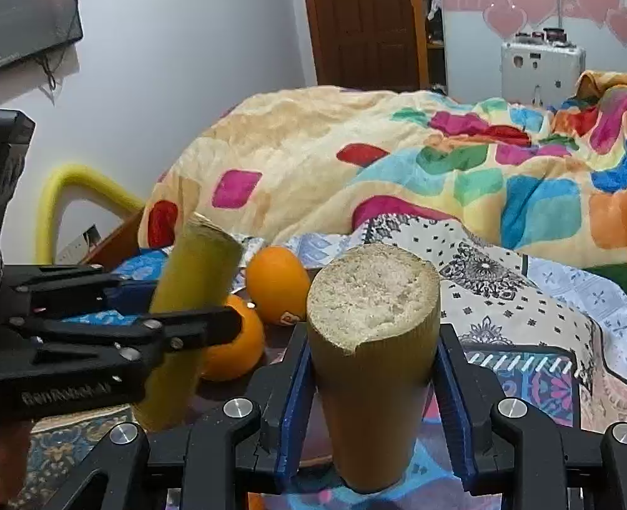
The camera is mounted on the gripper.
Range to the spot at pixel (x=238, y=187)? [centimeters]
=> 67.2 cm
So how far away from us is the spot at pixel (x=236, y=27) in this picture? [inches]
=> 76.1 in
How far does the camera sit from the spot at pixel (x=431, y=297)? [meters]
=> 0.092 m
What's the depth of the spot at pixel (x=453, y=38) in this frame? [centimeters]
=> 166.6 cm
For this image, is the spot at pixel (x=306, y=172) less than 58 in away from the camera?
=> Yes
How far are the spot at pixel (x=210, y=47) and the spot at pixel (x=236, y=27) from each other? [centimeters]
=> 28.0 cm
